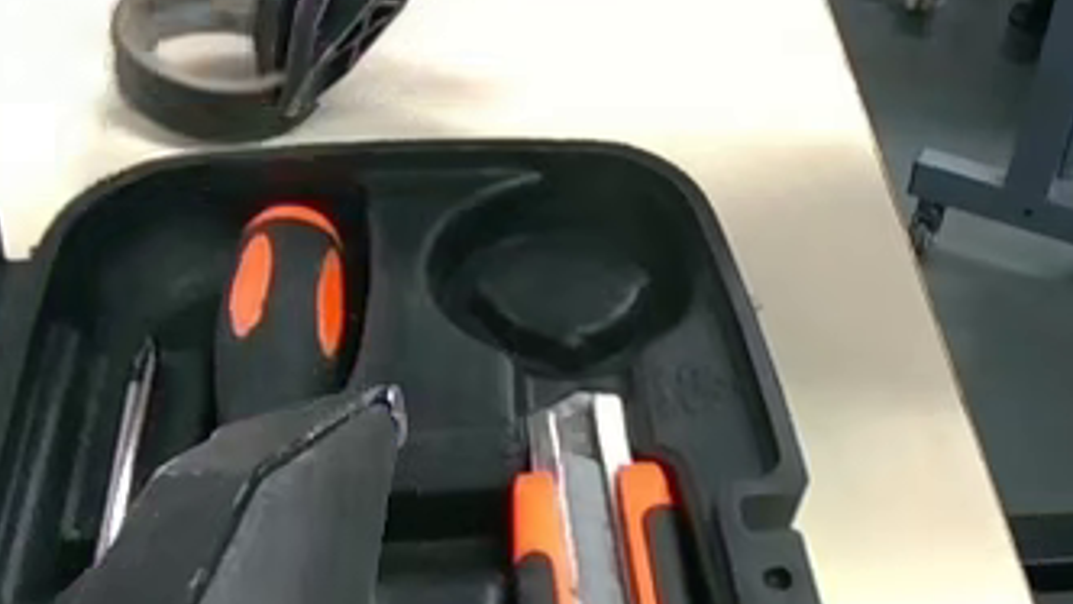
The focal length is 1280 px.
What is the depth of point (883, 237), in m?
0.316
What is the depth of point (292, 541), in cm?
7.9
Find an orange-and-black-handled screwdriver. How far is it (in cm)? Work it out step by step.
Location: (286, 337)
Opposite edges: (221, 313), (347, 313)
Size in pixels = 347 − 221 = 126 px
Physical size ≈ 2.4 cm
Distance from the camera = focal length × physical size / size in pixels = 1280 × 2.4 / 126 = 24.4 cm
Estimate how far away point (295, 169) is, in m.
0.284
